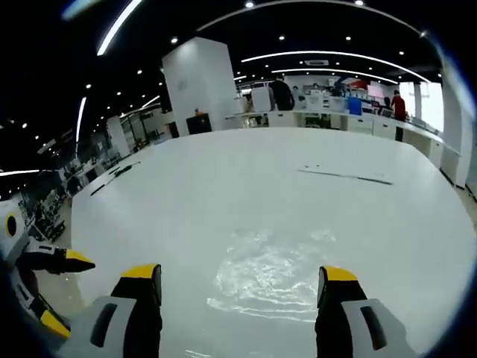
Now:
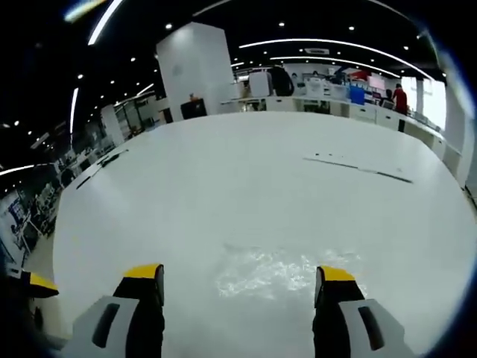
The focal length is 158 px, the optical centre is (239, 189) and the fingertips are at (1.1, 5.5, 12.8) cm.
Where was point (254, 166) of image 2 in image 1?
[255, 176]
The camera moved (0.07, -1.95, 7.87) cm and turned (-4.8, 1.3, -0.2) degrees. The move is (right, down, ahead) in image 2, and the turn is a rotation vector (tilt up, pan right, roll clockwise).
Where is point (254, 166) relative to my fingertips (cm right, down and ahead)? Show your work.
In image 1: (255, 176)
Lens distortion: small
With the camera's turn undone = (255, 176) rotated by (4.8, -1.3, 0.2) degrees = (252, 163)
Parallax in y = 163 - 166 = -3 px, too small to triangulate
Estimated depth ≈ 33.0 cm
Right of the camera = (x - centre x) · depth / focal length = (254 - 239) · 33.0 / 158 = 3.1 cm
Down from the camera = (y - centre y) · depth / focal length = (166 - 189) · 33.0 / 158 = -4.8 cm
From the fingertips = (right, down, depth) - fingertips = (3.1, -4.8, 33.0) - (1.1, 5.5, 12.8) = (2.0, -10.3, 20.2) cm
Between the fingers? no
